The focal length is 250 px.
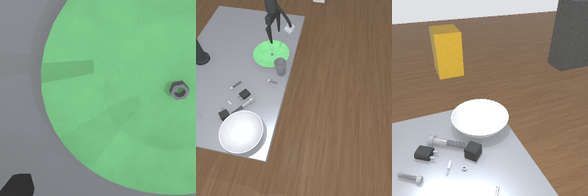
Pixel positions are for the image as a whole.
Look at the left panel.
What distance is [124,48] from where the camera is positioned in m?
0.18

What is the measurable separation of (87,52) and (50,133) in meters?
0.10

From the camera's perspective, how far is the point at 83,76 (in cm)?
19.2

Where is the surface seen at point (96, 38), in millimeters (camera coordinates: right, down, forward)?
(-1, -42, 175)

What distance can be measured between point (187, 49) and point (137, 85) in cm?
4.7

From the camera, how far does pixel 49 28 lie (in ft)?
0.61

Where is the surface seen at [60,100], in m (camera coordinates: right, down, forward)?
(-0.029, 0.002, 0.201)

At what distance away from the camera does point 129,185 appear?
23.8 cm

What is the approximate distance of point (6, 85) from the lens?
21.7 centimetres

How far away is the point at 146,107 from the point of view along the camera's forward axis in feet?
0.68

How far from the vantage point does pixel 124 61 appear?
188 mm

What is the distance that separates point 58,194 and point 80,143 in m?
0.10

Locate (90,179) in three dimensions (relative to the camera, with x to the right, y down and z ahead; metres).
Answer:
(-0.008, 0.085, 0.264)

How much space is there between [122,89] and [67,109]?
0.155 feet

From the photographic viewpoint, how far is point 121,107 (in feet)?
0.69

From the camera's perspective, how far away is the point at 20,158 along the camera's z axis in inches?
10.25
